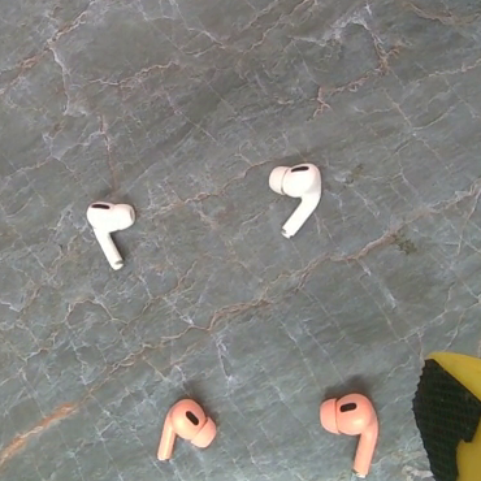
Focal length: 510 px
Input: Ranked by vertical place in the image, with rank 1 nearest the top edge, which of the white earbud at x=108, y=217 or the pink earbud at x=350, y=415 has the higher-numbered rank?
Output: The pink earbud.
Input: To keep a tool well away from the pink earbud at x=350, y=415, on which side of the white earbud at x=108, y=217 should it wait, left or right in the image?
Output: Left.
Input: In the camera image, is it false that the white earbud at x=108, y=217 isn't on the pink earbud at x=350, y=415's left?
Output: Yes.
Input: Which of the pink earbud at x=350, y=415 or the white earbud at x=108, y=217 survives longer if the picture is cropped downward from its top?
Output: The pink earbud.
